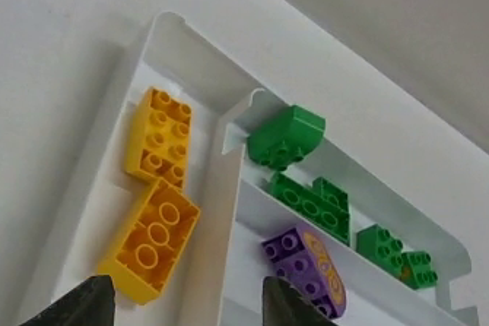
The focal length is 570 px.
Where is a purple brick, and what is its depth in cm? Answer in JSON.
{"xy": [297, 253], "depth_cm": 36.2}
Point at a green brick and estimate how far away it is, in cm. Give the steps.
Location: (280, 143)
Endpoints: (255, 163), (316, 115)
Size in the image = √((316 − 255)² + (163 − 115)²) = 78 px
True size ≈ 5.3 cm
Distance = focal length × true size ÷ size in the image = 570 × 5.3 ÷ 78 = 38.7 cm
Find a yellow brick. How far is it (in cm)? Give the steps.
Location: (142, 258)
Endpoints: (123, 225), (178, 258)
Size in the image = √((178 − 123)² + (258 − 225)²) = 64 px
True size ≈ 3.5 cm
Distance = focal length × true size ÷ size in the image = 570 × 3.5 ÷ 64 = 31.2 cm
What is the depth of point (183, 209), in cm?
32.3
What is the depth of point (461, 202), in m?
0.621
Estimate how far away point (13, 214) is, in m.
0.278
